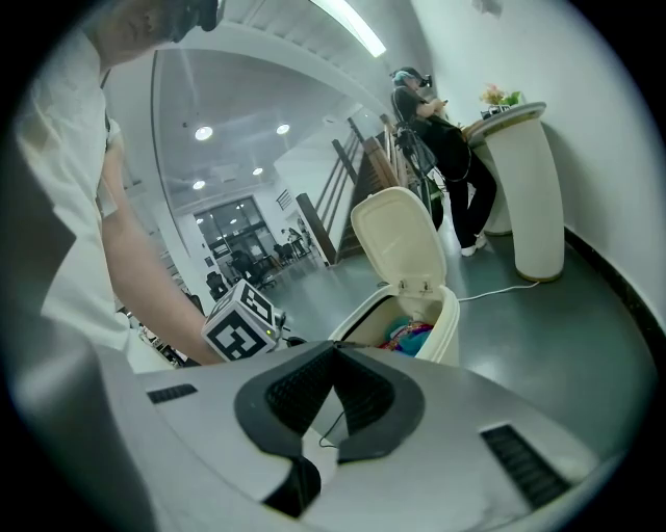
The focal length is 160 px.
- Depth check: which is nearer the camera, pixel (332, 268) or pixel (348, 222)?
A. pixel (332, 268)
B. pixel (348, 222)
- A.
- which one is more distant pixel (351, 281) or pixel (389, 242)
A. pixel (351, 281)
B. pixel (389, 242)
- A.
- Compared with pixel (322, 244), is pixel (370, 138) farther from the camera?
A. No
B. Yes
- A.
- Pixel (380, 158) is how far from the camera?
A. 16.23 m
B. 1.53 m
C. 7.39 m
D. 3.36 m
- B.
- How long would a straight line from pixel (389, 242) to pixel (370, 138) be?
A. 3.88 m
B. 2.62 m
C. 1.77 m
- C.
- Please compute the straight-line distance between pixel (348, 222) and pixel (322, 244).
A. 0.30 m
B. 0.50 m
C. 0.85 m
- C.
